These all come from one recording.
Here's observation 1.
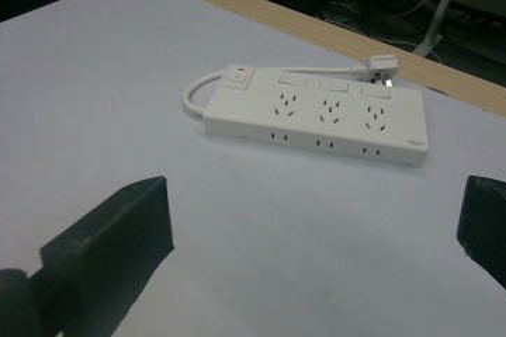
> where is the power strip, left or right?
Right.
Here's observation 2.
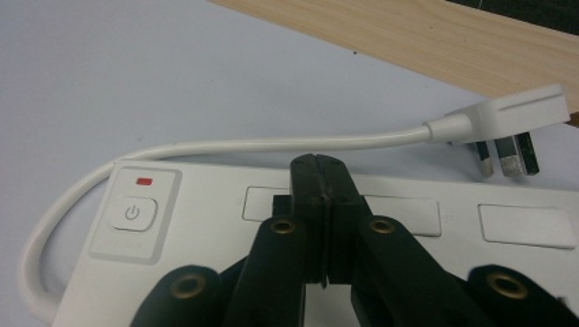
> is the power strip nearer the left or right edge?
Left.
